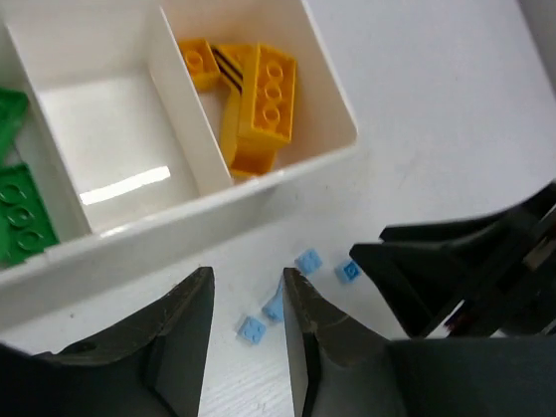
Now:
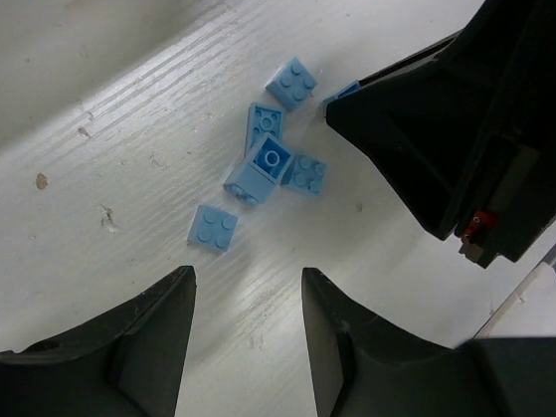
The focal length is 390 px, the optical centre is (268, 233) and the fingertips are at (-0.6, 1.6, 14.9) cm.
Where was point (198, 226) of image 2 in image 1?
[244, 327]
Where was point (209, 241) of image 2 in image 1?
[249, 337]
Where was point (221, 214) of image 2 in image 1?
[258, 323]
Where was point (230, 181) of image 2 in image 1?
[266, 306]
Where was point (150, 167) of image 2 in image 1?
[227, 290]
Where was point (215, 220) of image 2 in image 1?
[255, 326]
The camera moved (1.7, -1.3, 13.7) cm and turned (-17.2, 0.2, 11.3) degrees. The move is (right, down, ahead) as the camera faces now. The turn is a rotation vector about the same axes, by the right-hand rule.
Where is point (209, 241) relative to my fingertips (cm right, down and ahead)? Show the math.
Same point in image 1: (249, 337)
Lens distortion: small
Corrected for the turn = (249, 337) rotated by (17.2, -0.2, -11.3) degrees = (257, 220)
Shift in x = 257 - 209 = 48 px
Pixels from centre = 257 - 268 = -11 px
Depth = (focal length * move right - pixels from centre * move ahead) / shift = (390 * 1.7 - (-11) * 13.7) / 48 = (663 - (-150.7)) / 48 = 813.7 / 48 = 17.0 cm
Right of the camera = (x - centre x) * depth / focal length = (209 - 268) * 17.0 / 390 = -2.6 cm
Down from the camera = (y - centre y) * depth / focal length = (241 - 233) * 17.0 / 390 = 0.3 cm
From the fingertips = (right, down, depth) - fingertips = (-2.6, 0.3, 17.0) - (-0.6, 1.6, 14.9) = (-2.0, -1.3, 2.1) cm
Would the fingertips close on that exact spot? no
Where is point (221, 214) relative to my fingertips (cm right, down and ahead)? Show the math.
Same point in image 1: (258, 323)
Lens distortion: small
Corrected for the turn = (258, 323) rotated by (17.2, -0.2, -11.3) degrees = (263, 205)
Shift in x = 263 - 221 = 42 px
Pixels from centre = 263 - 268 = -5 px
Depth = (focal length * move right - pixels from centre * move ahead) / shift = (390 * 1.7 - (-5) * 13.7) / 42 = (663 - (-68.5)) / 42 = 731.5 / 42 = 17.4 cm
Right of the camera = (x - centre x) * depth / focal length = (221 - 268) * 17.4 / 390 = -2.1 cm
Down from the camera = (y - centre y) * depth / focal length = (214 - 233) * 17.4 / 390 = -0.8 cm
From the fingertips = (right, down, depth) - fingertips = (-2.1, -0.8, 17.4) - (-0.6, 1.6, 14.9) = (-1.5, -2.4, 2.5) cm
Would the fingertips close on that exact spot? no
